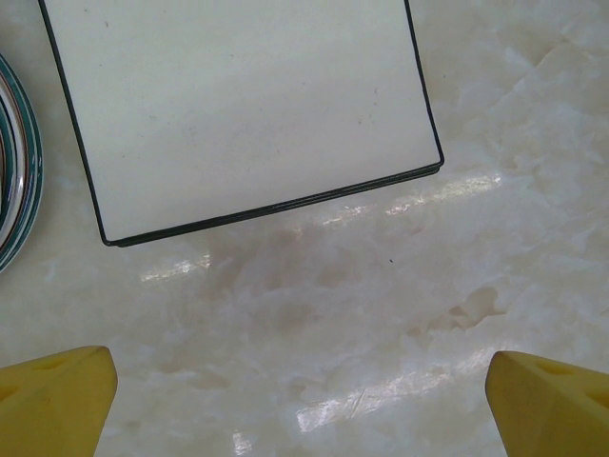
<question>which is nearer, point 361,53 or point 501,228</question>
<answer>Point 361,53</answer>
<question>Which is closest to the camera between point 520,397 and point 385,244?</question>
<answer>Point 520,397</answer>
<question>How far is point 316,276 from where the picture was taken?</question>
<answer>~0.270 meters</answer>
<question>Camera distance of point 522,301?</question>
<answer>~0.286 meters</answer>
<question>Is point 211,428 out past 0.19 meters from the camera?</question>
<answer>Yes</answer>
